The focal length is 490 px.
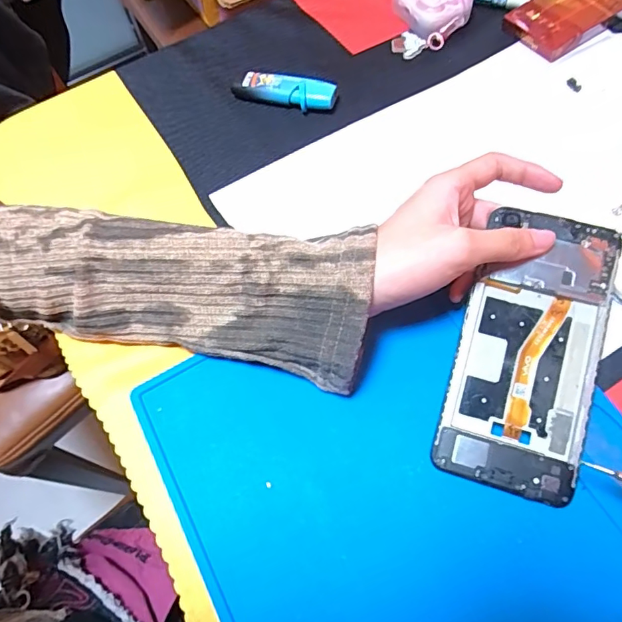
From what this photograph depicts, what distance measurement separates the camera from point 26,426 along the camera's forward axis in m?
0.631

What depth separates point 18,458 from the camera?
62.7cm

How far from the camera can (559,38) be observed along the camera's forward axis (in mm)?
382

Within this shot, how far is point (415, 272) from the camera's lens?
242 mm

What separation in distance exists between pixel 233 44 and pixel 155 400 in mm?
314

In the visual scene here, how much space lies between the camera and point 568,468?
9.45 inches

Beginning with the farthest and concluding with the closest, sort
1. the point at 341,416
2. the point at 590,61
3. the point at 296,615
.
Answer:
1. the point at 590,61
2. the point at 341,416
3. the point at 296,615

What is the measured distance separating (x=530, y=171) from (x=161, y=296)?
0.733 ft

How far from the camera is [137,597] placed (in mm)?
396

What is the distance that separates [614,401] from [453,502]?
10.8 centimetres

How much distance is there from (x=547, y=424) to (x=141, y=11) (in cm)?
124.7

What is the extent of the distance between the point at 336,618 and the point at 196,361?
0.155 metres

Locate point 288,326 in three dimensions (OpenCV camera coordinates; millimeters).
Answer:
(-12, 8, 265)

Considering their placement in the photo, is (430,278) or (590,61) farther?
(590,61)

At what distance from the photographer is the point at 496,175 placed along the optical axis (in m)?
0.275

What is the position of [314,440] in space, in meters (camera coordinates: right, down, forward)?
(0.002, 0.071, 0.268)

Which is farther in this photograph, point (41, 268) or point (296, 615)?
point (41, 268)

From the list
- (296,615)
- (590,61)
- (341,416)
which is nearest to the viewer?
(296,615)

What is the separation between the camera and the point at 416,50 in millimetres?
404

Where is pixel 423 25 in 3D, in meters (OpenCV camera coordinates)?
(0.094, -0.237, 0.401)

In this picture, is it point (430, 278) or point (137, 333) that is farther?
point (137, 333)

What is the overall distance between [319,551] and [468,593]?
0.241ft

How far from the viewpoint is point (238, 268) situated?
0.263m
